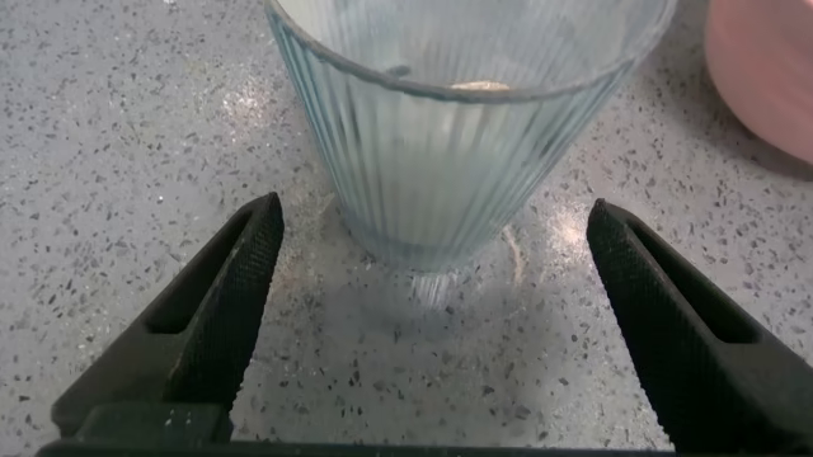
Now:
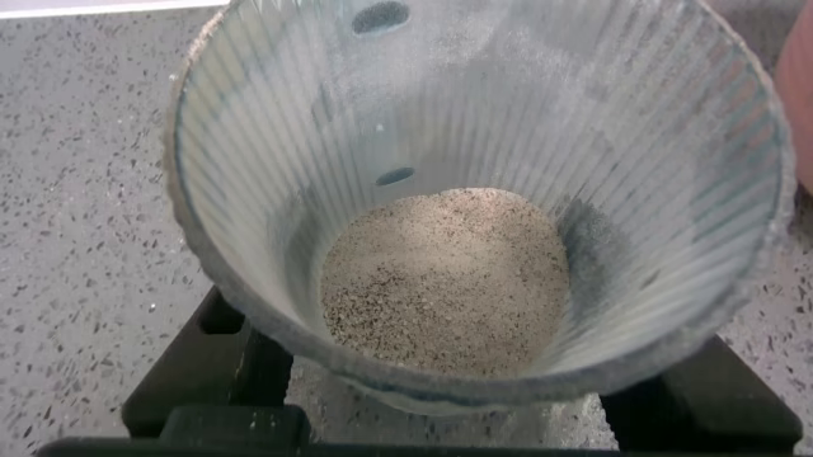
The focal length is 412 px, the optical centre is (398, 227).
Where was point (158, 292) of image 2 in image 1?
[164, 187]
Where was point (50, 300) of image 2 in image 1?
[61, 193]
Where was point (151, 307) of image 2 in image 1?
[159, 199]
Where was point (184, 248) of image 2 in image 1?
[188, 150]
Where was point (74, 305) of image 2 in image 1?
[85, 197]
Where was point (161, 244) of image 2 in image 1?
[165, 146]
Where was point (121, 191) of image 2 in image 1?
[123, 100]
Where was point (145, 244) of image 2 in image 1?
[150, 146]
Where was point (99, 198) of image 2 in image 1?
[102, 107]
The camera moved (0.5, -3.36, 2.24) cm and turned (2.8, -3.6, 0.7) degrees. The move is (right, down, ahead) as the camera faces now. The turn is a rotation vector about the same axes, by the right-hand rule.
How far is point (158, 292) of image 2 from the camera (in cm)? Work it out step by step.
In image 1: (164, 187)
Lens distortion: small
Without the rotation = (164, 187) rotated by (-2.8, 3.6, -0.7) degrees = (197, 211)
Shift in y = 211 - 292 = -81 px
Pixels from centre = 211 - 227 = -16 px
Depth = (focal length * move down - pixels from centre * move ahead) / shift = (412 * (-3.36) - (-16) * 2.24) / (-81) = (-1384.32 - (-35.84)) / (-81) = -1348.48 / (-81) = 16.6 cm
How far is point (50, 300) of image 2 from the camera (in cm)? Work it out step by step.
In image 1: (61, 193)
Lens distortion: small
Without the rotation = (61, 193) rotated by (-2.8, 3.6, -0.7) degrees = (103, 218)
Shift in y = 218 - 300 = -82 px
Pixels from centre = 218 - 227 = -9 px
Depth = (focal length * move down - pixels from centre * move ahead) / shift = (412 * (-3.36) - (-9) * 2.24) / (-82) = (-1384.32 - (-20.16)) / (-82) = -1364.16 / (-82) = 16.6 cm
